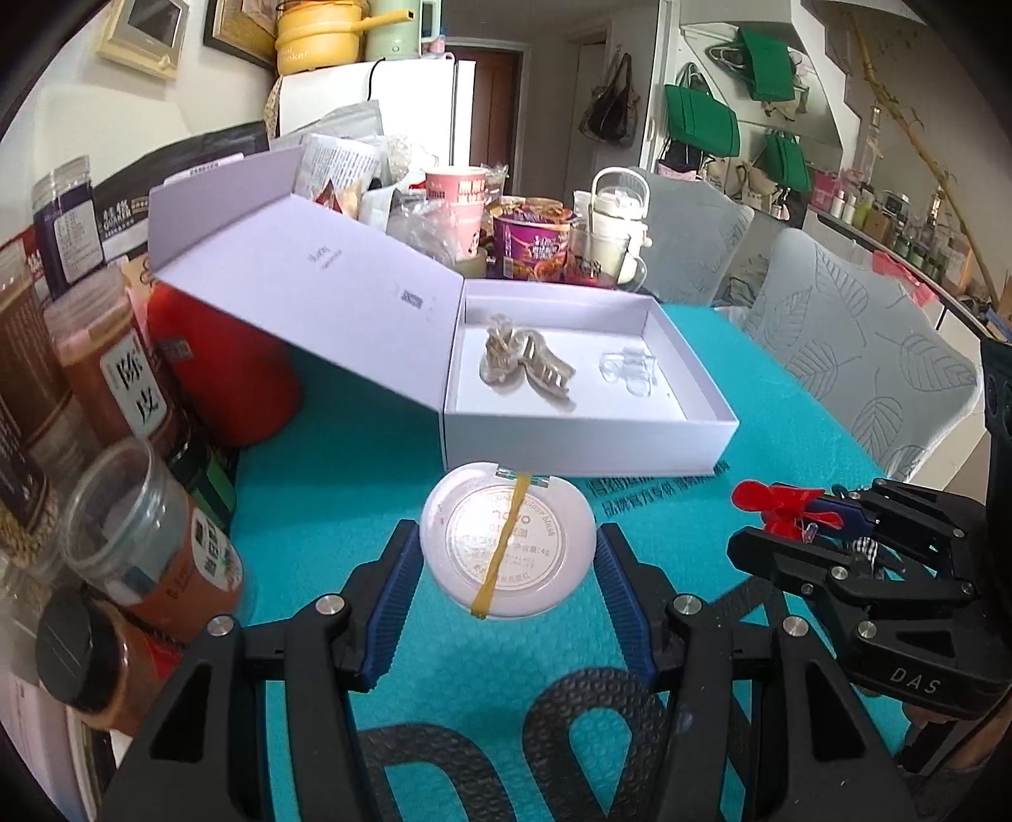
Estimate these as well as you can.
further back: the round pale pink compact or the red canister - The red canister
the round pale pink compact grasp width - 0.05 m
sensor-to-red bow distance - 0.11 m
